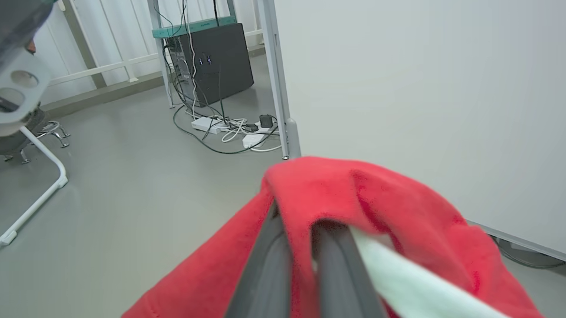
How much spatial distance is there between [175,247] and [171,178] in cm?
44.4

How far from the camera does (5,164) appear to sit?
1750mm

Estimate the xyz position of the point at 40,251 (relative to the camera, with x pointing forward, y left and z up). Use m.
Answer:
(1.002, 0.813, -0.310)

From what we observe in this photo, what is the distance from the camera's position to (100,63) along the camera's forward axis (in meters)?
2.554

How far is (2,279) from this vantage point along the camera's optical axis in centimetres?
91.4

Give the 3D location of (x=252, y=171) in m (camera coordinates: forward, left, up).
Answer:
(1.191, 0.123, -0.054)

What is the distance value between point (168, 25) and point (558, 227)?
2.077 metres

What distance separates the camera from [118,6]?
2.381 meters

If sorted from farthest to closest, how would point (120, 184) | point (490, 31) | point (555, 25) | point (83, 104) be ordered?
point (83, 104) → point (120, 184) → point (490, 31) → point (555, 25)

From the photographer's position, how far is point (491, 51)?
0.502 m

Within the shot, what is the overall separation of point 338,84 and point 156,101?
1.975 metres

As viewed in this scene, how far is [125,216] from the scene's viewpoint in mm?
1090

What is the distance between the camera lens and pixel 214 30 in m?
1.994

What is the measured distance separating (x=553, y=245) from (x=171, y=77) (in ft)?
7.324

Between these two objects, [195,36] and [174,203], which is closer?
[174,203]

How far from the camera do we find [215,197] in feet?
3.577

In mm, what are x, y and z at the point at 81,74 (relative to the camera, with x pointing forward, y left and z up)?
(2490, 1664, 701)

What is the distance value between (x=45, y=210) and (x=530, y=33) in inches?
65.32

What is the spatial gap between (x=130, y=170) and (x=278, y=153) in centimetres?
69.9

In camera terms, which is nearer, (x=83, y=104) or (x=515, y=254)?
(x=515, y=254)

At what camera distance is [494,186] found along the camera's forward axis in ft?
1.982

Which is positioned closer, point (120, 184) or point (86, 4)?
point (120, 184)

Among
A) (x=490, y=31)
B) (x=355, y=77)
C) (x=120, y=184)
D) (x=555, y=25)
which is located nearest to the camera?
(x=555, y=25)
